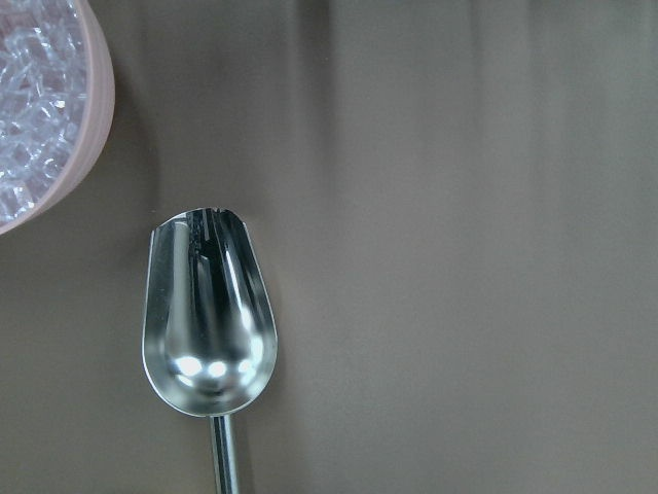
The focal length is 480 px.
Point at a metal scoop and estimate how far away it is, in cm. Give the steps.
Location: (209, 344)
Opposite edges: (143, 345), (275, 355)
Size in pixels = sqrt((275 - 143)^2 + (355 - 345)^2) = 132 px
Physical size ≈ 9.5 cm
Depth = focal length * physical size / size in pixels = 480 * 9.5 / 132 = 34.5 cm
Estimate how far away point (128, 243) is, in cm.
36.8
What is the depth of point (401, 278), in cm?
36.8
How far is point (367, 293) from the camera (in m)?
0.370
